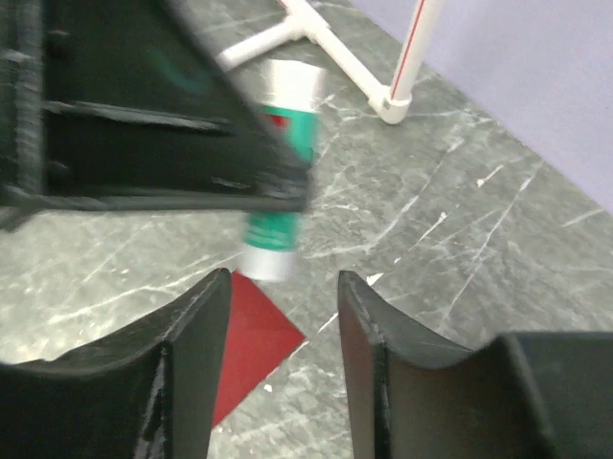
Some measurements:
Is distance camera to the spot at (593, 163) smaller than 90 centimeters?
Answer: yes
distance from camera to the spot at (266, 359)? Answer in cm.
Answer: approx. 43.1 centimeters
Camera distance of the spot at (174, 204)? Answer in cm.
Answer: approx. 10.6 centimeters
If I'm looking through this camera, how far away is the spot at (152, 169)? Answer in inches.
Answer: approx. 4.0 inches
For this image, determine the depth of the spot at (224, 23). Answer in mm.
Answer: approx. 598 millimeters
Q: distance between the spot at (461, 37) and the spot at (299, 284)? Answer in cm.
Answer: approx. 38.7 centimeters
